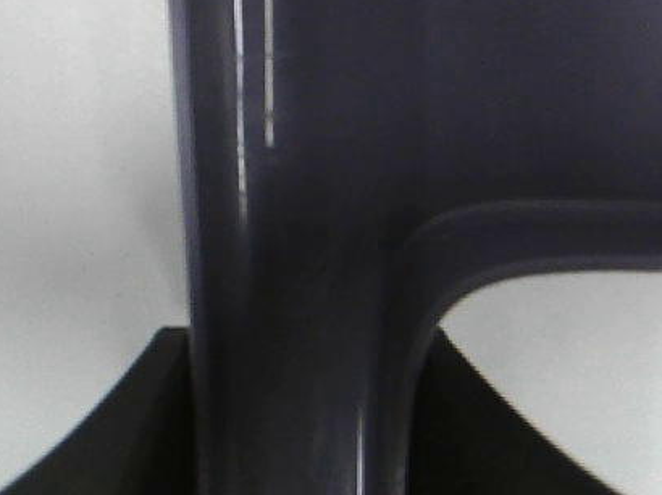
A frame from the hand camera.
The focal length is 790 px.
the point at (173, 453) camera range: 4 in.
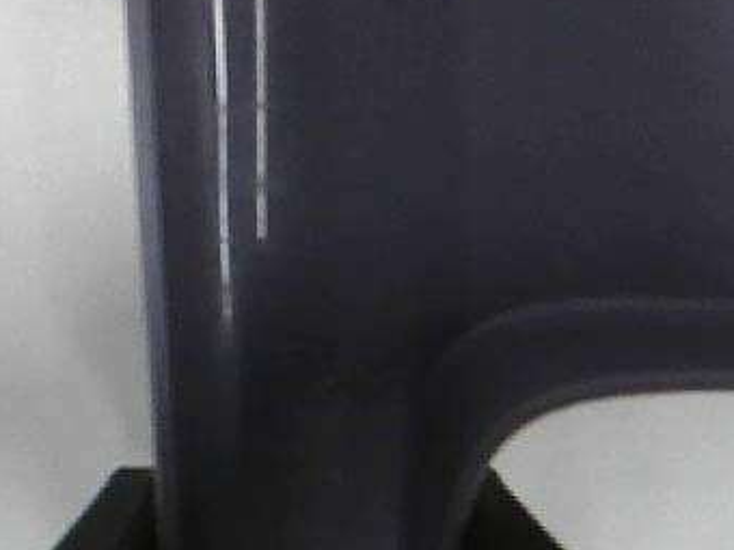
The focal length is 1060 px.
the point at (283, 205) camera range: 5 in.
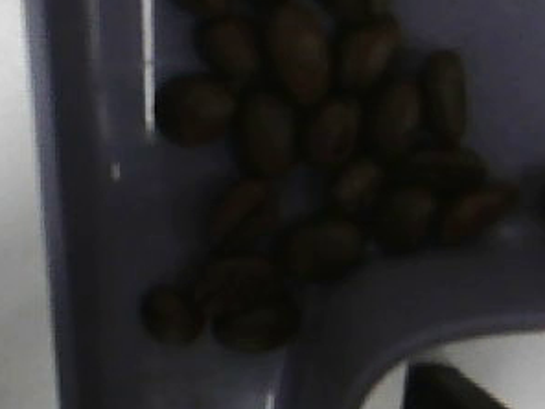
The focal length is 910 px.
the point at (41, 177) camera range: 4 in.
